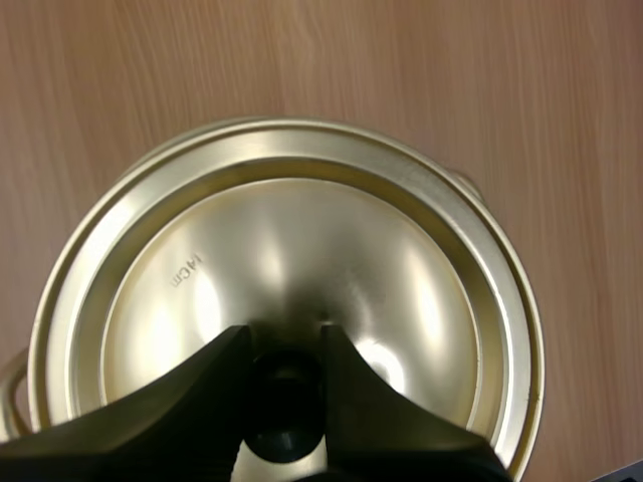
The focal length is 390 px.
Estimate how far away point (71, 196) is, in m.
0.214
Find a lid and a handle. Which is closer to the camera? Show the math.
Lid: at (284, 226), depth ≈ 13.8 cm
Handle: at (18, 362), depth ≈ 20.8 cm
Compare the depths: 13.8 < 20.8
Closer to the camera: lid
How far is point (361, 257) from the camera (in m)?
0.141
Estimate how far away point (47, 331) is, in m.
0.126
